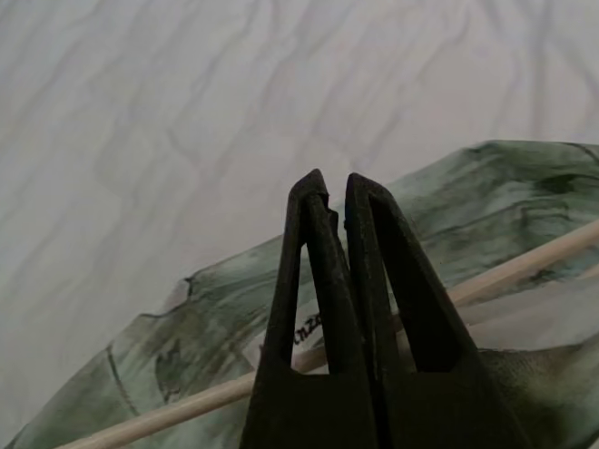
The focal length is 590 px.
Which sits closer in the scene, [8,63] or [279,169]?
[279,169]

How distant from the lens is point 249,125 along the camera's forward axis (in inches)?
20.04

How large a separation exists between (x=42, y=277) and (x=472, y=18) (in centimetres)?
45.3

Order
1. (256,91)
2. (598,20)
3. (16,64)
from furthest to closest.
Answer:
1. (16,64)
2. (256,91)
3. (598,20)

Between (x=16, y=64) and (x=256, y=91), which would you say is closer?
(x=256, y=91)

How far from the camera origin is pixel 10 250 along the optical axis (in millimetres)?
595

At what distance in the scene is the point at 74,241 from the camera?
1.846 feet

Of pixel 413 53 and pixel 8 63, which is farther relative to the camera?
pixel 8 63

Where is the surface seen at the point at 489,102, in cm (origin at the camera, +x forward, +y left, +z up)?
(41.4, -13.4, 8.7)

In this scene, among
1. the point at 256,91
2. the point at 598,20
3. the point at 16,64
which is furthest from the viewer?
the point at 16,64

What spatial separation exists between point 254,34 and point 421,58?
168 millimetres

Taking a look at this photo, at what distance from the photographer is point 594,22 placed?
39.0 cm

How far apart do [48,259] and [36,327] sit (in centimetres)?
6.6

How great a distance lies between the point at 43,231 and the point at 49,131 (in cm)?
11.3

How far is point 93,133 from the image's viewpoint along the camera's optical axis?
59.2 centimetres

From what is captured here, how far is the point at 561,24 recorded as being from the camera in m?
0.402

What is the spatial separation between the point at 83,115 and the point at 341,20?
11.45 inches

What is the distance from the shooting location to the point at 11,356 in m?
0.556

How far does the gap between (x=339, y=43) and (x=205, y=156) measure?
0.502 feet

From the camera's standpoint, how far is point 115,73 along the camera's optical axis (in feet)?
1.976

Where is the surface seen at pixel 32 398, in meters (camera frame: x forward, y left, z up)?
(0.531, 0.246, -0.160)

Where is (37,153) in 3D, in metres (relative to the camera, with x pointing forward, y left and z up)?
(0.618, 0.281, 0.076)

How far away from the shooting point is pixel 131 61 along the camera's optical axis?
59.8 centimetres
